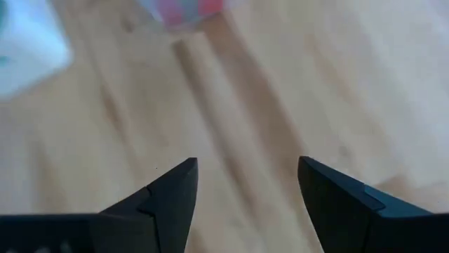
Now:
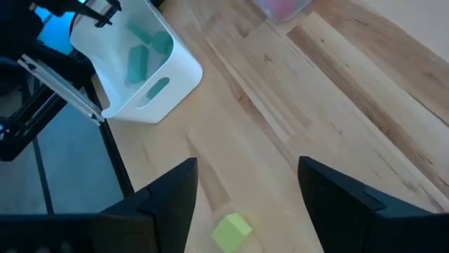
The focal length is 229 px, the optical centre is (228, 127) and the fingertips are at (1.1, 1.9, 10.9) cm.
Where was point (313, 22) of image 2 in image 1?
[199, 42]
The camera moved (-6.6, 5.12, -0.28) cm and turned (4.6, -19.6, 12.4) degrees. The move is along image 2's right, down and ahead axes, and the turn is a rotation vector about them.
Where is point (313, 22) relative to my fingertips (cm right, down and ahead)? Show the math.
Same point in image 1: (199, 42)
Lens distortion: small
Without the rotation = (199, 42) rotated by (-4.6, 19.6, -12.4) degrees = (262, 62)
Disparity in x = 262 − 313 = -51 px
Pixels from centre = 262 − 228 = 34 px
Depth = (focal length × move right − pixels from centre × move ahead) / disparity = (229 × (-6.6) − 34 × (-0.28)) / (-51) = (-1511.4 − (-9.52)) / (-51) = -1501.88 / (-51) = 29.4 cm
Right of the camera = (x − centre x) × depth / focal length = (313 − 228) × 29.4 / 229 = 10.9 cm
Down from the camera = (y − centre y) × depth / focal length = (22 − 127) × 29.4 / 229 = -13.5 cm
Offset = (right, down, depth) − fingertips = (10.9, -13.5, 29.4) − (1.1, 1.9, 10.9) = (9.8, -15.4, 18.5) cm
Between the fingers? no
